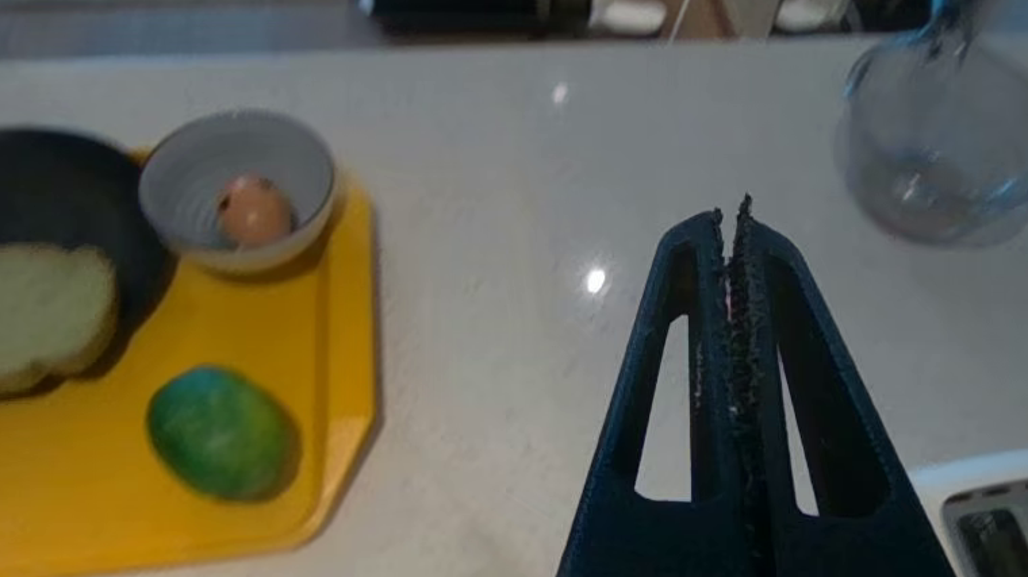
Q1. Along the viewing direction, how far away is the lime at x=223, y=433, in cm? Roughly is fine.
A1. 46

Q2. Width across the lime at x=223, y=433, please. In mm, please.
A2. 82

